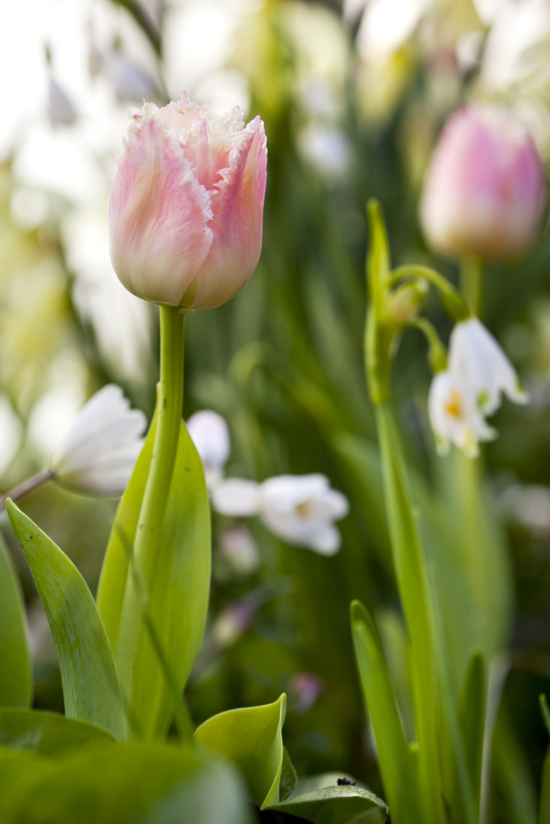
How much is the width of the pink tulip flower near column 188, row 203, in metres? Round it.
Roughly 0.04m

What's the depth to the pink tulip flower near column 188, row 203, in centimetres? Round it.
Roughly 26cm

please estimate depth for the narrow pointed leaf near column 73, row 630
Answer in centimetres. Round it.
Roughly 28cm

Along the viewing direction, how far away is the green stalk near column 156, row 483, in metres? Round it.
Roughly 0.28m

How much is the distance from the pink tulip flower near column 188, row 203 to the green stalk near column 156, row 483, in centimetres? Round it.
Roughly 8cm

